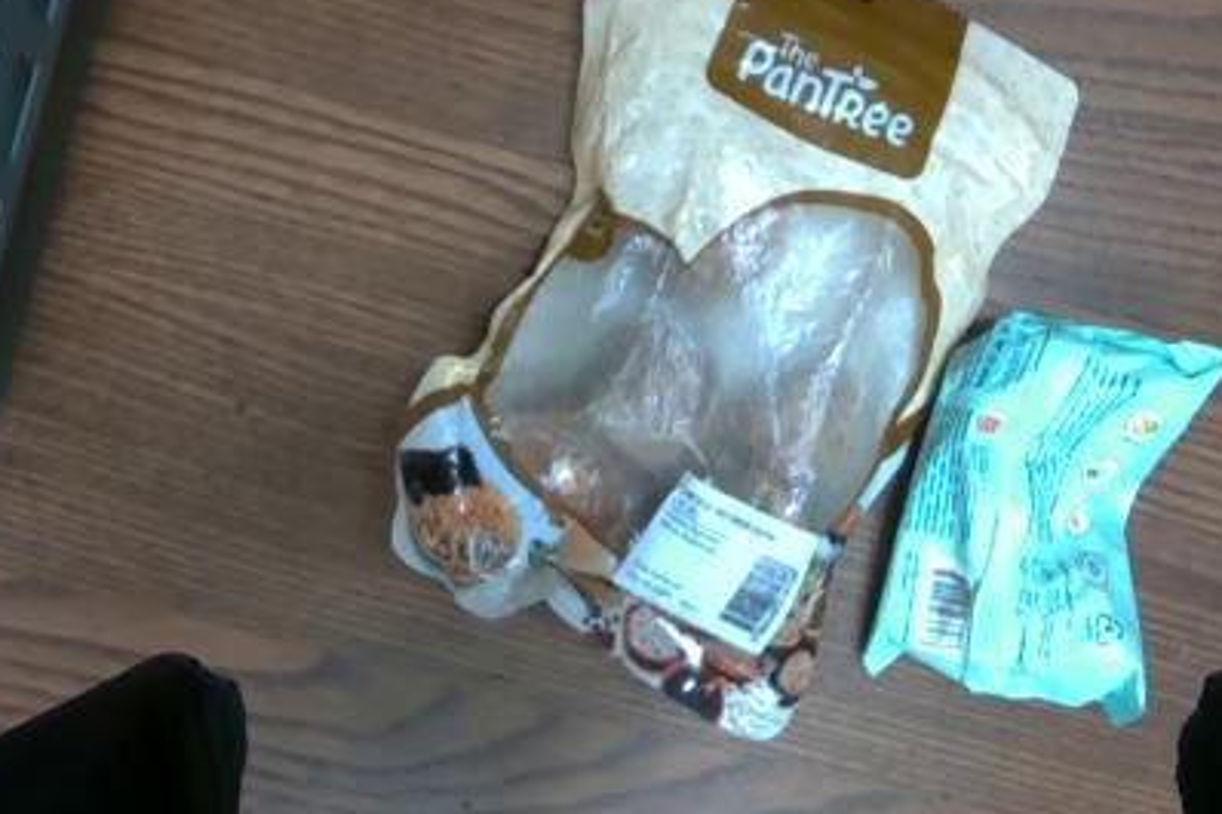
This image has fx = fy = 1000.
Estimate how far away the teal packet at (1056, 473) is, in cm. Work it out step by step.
Real size ~ 11.2 cm
Opposite edges: (1000, 696), (1093, 327)
Apparent size = sqrt((1093 - 1000)**2 + (696 - 327)**2) = 381 px
Depth = focal length * real size / apparent size = 1000 * 11.2 / 381 = 29.4 cm
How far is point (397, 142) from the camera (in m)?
0.304
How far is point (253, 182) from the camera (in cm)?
30.0
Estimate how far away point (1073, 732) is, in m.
0.319
